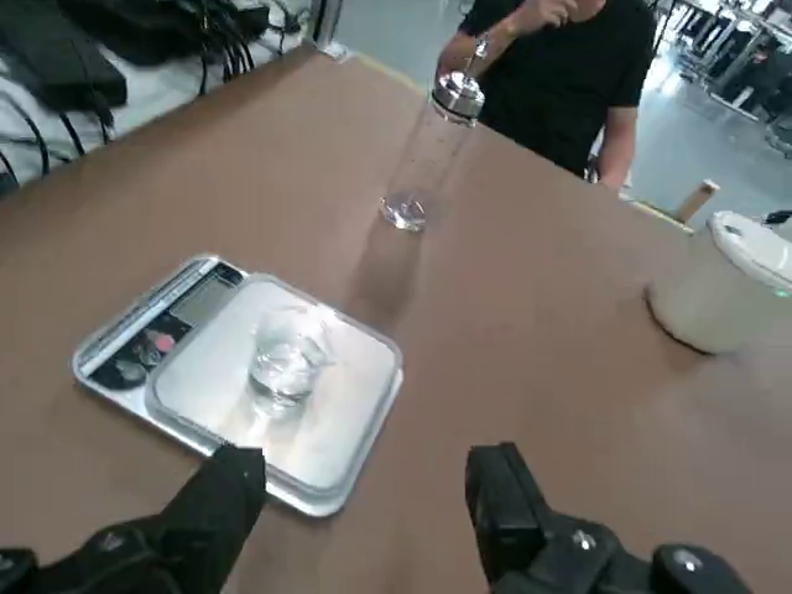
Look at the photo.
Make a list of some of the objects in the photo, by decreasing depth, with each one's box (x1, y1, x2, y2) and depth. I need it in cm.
- white kettle: [647, 212, 792, 354]; 55.0 cm
- clear glass bottle: [380, 38, 488, 231]; 49.1 cm
- clear glass cup: [249, 306, 333, 416]; 36.3 cm
- silver digital scale: [72, 255, 403, 517]; 32.8 cm

